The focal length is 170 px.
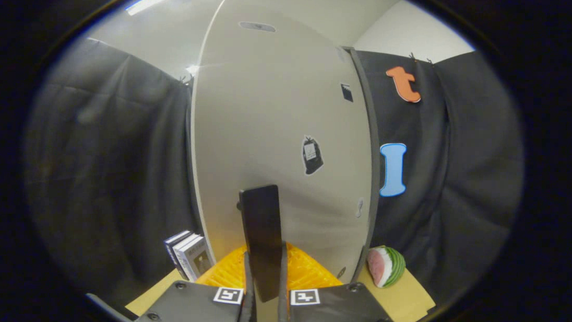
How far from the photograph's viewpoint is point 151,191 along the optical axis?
683 millimetres

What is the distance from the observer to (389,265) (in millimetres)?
464

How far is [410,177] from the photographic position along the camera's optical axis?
0.744 meters

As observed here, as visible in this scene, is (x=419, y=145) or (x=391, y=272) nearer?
(x=391, y=272)

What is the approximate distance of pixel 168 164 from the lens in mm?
828

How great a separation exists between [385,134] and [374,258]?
2.233 ft

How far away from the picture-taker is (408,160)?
2.432 feet

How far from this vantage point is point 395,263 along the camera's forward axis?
0.463 metres

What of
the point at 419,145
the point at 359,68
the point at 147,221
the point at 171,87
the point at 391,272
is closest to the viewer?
the point at 359,68

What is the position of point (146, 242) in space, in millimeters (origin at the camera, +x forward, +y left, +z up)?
(554, 717, -458)

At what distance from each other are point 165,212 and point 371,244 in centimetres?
121.7

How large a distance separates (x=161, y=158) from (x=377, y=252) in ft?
4.041

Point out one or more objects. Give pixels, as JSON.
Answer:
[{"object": "small unreadable black sticker", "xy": [312, 155]}]

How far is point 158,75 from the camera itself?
28.01 inches

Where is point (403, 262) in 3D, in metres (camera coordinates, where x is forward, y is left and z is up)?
(0.471, -0.513, -0.474)

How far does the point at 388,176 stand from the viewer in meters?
0.768

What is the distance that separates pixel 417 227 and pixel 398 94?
899 millimetres
